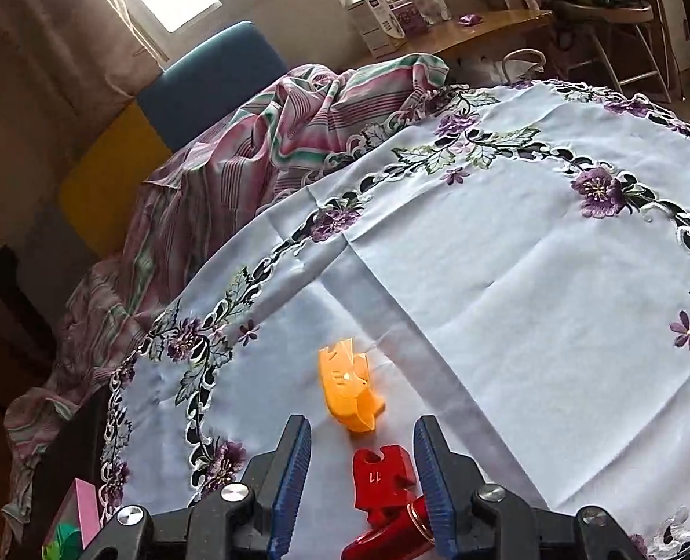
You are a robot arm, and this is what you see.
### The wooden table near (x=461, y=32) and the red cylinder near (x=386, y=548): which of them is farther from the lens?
The wooden table.

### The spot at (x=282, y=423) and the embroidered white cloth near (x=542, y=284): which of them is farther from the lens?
The spot at (x=282, y=423).

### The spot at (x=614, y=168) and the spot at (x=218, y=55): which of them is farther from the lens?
The spot at (x=218, y=55).

